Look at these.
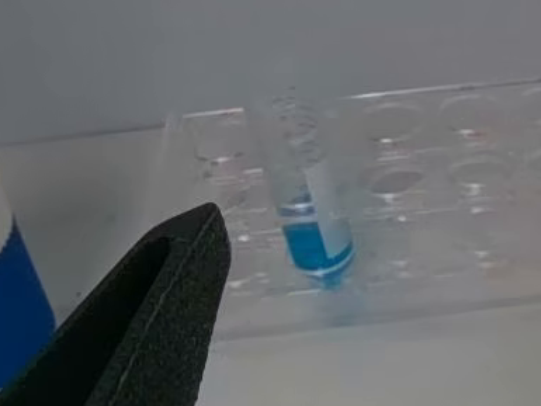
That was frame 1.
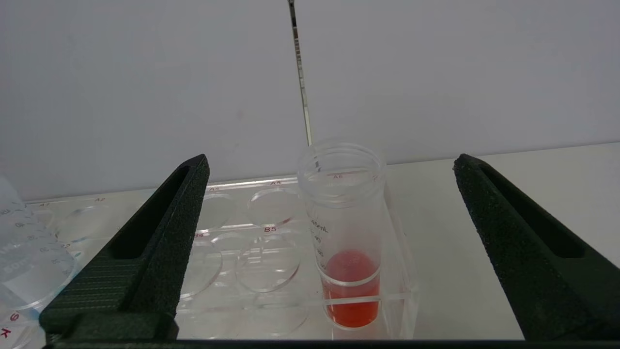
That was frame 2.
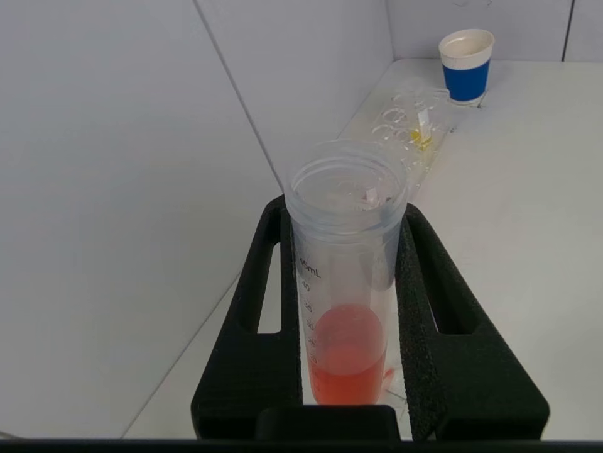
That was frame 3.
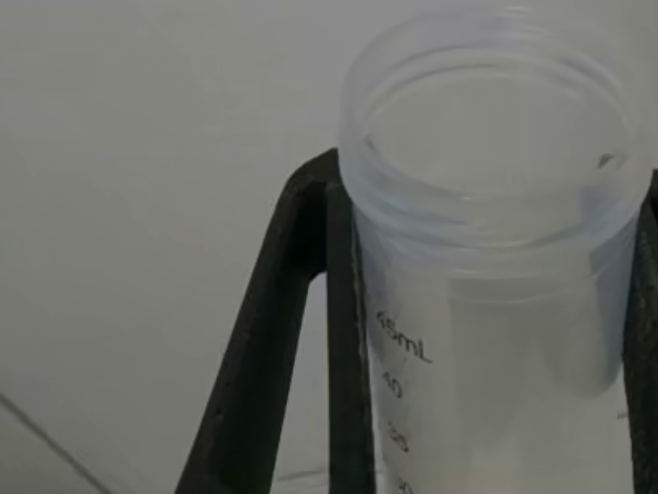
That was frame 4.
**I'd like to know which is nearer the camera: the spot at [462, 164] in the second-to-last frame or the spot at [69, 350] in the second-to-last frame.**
the spot at [69, 350] in the second-to-last frame

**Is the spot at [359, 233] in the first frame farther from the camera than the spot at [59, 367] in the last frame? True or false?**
false

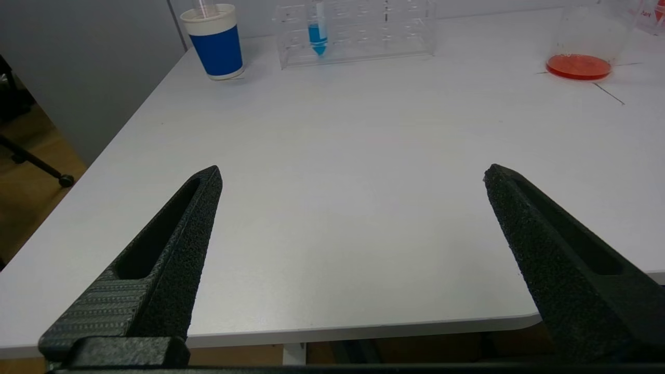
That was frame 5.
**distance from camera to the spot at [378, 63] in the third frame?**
737 millimetres

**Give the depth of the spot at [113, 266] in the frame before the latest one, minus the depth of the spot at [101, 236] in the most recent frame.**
187 millimetres

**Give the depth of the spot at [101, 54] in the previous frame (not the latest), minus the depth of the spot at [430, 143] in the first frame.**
-115 millimetres

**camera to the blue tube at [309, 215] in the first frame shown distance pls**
401 millimetres

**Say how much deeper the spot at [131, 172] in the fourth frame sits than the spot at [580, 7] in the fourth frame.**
79 millimetres

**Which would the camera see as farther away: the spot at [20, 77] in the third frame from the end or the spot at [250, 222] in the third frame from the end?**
the spot at [250, 222] in the third frame from the end

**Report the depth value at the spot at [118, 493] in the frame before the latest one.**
669 millimetres

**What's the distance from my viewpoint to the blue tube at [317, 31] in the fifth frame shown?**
513 millimetres

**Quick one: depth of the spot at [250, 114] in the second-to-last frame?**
404 millimetres

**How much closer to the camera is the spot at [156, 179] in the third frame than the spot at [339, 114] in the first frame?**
115 millimetres

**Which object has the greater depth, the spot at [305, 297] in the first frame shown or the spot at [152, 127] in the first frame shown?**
the spot at [152, 127] in the first frame shown

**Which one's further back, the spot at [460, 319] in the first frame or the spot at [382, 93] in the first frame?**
the spot at [382, 93] in the first frame

